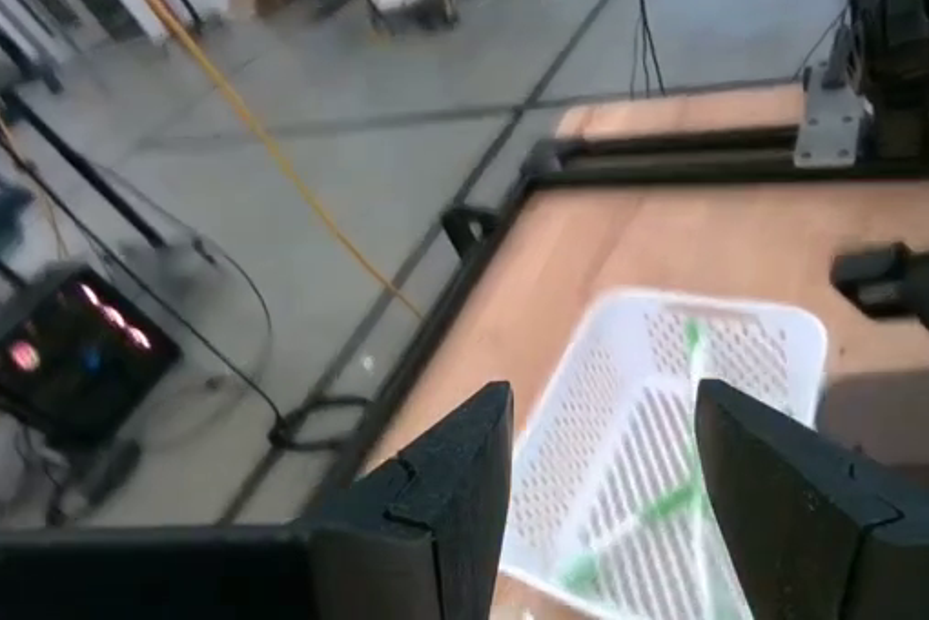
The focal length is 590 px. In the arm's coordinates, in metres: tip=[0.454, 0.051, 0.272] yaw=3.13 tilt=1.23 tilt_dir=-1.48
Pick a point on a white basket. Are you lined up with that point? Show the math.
White basket: at (660, 418)
Where the gripper would land if lowered vertically: below the picture
Error right in the picture ≈ -0.005 m
Error up in the picture ≈ 0.187 m
Picture right, in the arm's axes = (cos(yaw), sin(yaw)) = (cos(3.13), sin(3.13)) = (-1.000, 0.012)
Picture up, in the arm's axes = (-sin(yaw), cos(yaw)) = (-0.012, -1.000)
Move = error right × picture right + error up × picture up = -0.005 × (-1.000, 0.012) + 0.187 × (-0.012, -1.000) = (0.003, -0.187) m
Goal = tip + move = (0.454, 0.051) + (0.003, -0.187) = (0.457, -0.136) m
Distance to move = √(0.003² + (-0.187)²) = 0.187 m
Lined up (within 0.02 m)? 0.187 ≥ 0.02, so no
